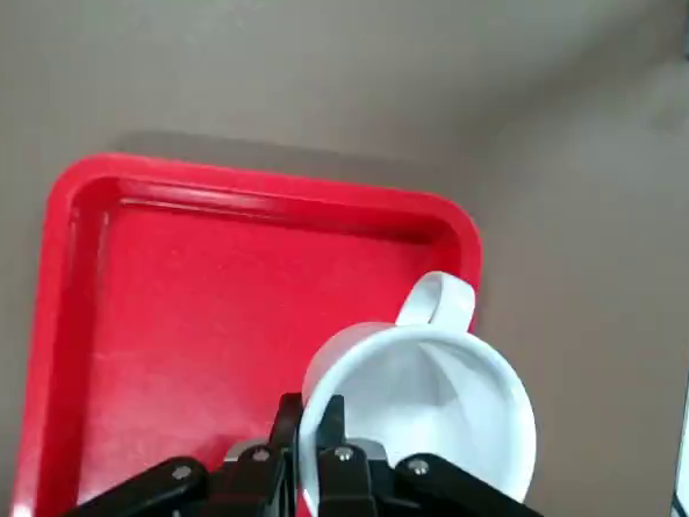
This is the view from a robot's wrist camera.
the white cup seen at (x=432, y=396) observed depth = 183 mm
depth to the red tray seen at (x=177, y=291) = 294 mm
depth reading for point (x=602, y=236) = 319 mm
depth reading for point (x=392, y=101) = 304 mm
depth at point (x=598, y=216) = 318 mm
